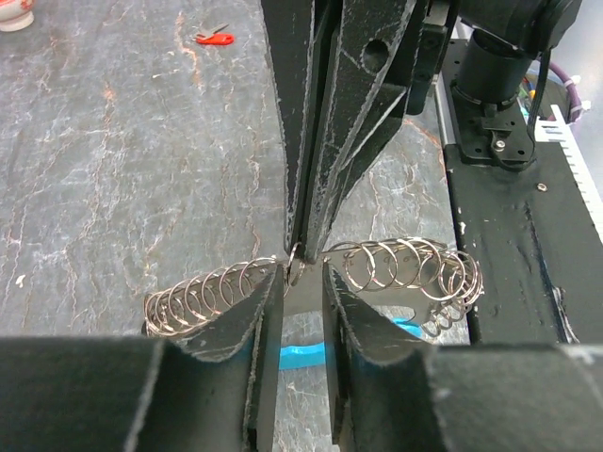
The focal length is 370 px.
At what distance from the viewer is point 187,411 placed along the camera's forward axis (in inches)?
1.76

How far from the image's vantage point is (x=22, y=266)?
298 mm

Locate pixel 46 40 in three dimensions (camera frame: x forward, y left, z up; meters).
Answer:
(0.477, 0.340, 0.244)

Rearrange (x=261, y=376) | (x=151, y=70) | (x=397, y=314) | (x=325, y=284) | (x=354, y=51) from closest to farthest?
1. (x=261, y=376)
2. (x=354, y=51)
3. (x=325, y=284)
4. (x=397, y=314)
5. (x=151, y=70)

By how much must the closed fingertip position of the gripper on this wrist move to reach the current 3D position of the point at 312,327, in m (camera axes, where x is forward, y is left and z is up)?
(0.119, -0.006, -0.054)

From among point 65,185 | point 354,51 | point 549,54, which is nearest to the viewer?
point 354,51

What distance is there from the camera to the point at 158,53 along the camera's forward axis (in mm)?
458

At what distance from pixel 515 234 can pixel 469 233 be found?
0.126 ft

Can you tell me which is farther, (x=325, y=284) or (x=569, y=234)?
(x=569, y=234)

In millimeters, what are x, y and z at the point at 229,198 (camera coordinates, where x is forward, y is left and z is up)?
(334, 70, 26)

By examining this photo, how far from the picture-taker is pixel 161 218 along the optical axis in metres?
0.322

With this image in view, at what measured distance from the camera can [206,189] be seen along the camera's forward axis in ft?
1.114

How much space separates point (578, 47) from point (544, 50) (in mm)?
208

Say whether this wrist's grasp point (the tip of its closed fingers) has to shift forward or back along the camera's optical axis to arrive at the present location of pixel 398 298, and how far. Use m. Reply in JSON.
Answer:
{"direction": "forward", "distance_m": 0.037}

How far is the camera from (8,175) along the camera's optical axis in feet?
1.155

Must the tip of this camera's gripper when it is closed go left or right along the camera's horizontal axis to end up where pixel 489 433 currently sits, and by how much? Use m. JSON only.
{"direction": "right", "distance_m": 0.016}

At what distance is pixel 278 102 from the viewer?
4.92 inches

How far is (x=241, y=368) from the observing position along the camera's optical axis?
0.061 metres

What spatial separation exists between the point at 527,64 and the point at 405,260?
280 mm

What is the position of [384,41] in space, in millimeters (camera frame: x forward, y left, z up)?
(106, -22, 53)

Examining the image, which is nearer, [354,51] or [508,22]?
[354,51]

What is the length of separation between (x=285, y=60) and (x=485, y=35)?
0.307m

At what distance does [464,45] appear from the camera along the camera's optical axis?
43.9cm

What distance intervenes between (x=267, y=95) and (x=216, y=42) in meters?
0.126

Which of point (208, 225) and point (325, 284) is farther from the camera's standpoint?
point (208, 225)

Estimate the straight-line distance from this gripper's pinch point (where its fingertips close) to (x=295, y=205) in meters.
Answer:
0.029
